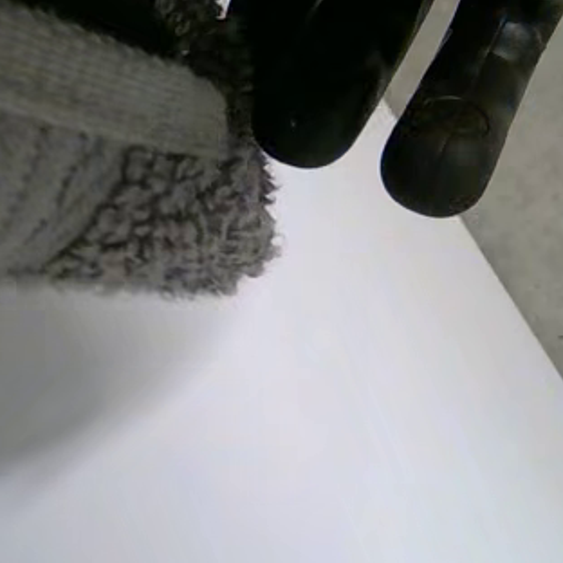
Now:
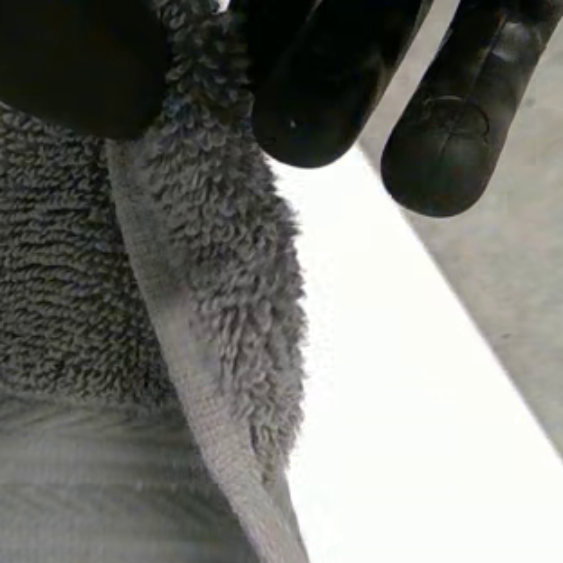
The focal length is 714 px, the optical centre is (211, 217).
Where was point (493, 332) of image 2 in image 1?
[547, 332]
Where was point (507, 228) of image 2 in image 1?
out of view
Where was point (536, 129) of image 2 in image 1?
out of view
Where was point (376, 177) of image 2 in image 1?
hidden
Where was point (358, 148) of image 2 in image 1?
hidden
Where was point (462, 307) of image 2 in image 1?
[514, 305]
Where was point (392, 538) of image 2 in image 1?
out of view
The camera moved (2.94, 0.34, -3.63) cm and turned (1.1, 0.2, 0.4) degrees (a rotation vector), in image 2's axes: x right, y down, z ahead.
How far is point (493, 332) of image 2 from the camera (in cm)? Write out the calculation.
Match in image 1: (547, 332)
Lens distortion: small
With the camera's turn undone = (547, 332) rotated by (-1.1, -0.2, -0.4) degrees = (546, 344)
Parallax in x = 546 − 493 = 53 px
Pixels from centre = 546 − 211 = 335 px
Depth = (focal length × move right − pixels from centre × move ahead) ÷ parallax = (714 × 2.94 − 335 × (-3.63)) ÷ 53 = (2099.16 − (-1216.05)) ÷ 53 = 3315.21 ÷ 53 = 62.6 cm
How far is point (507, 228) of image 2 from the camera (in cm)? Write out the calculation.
Match in image 1: out of view, so can't triangulate
Depth by eye ≈ 60.7 cm
